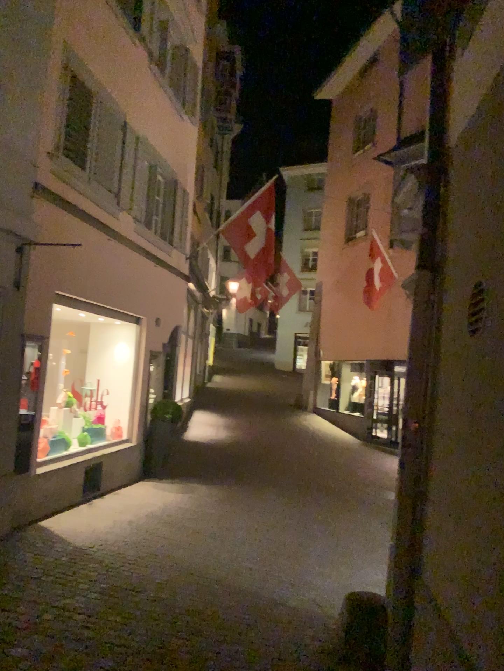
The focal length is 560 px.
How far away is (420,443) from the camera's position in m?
3.38

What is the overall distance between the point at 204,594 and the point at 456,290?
3310 mm

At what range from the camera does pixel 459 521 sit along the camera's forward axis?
251 cm

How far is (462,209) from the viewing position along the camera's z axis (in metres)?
3.12

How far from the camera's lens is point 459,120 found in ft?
9.97

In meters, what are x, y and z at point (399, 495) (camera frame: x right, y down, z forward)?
(0.92, 1.04, 3.47)

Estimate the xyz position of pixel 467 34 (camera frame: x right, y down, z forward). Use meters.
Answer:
(1.14, -1.56, 2.94)

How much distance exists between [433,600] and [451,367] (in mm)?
1136

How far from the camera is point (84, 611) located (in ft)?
13.5

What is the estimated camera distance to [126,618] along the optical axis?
4.09 meters

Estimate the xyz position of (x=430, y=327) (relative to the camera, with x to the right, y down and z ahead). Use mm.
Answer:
(1044, -3, 3240)

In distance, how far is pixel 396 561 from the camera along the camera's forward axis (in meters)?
3.42

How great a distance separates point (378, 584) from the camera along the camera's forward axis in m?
4.89

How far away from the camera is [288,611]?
14.7 feet
